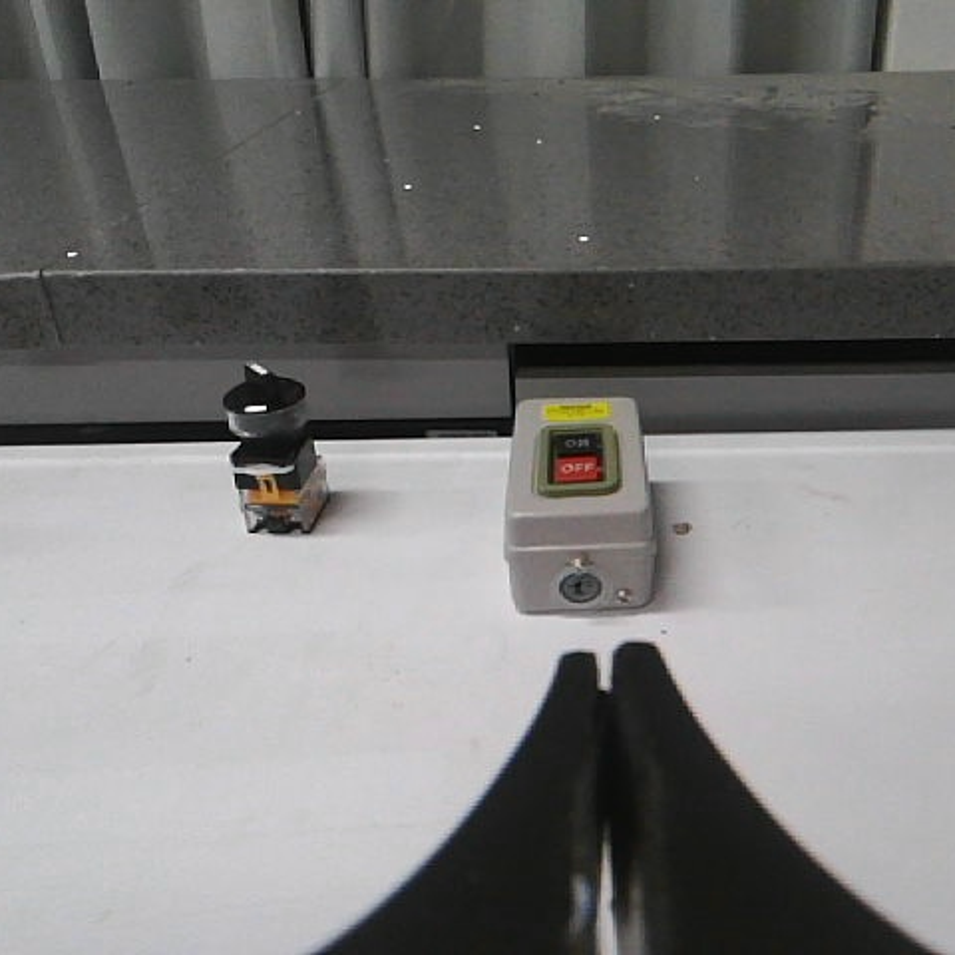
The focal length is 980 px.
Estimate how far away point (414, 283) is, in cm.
47.5
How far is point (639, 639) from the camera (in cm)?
38.0
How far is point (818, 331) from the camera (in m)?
0.486
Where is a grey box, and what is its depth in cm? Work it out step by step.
Position in the image: (579, 506)
Edge pixels: (506, 505), (653, 505)
Span in pixels = 653 - 506 = 147 px
Real span ≈ 5.7 cm
Distance = focal length · real span / span in pixels = 980 · 5.7 / 147 = 38.0 cm
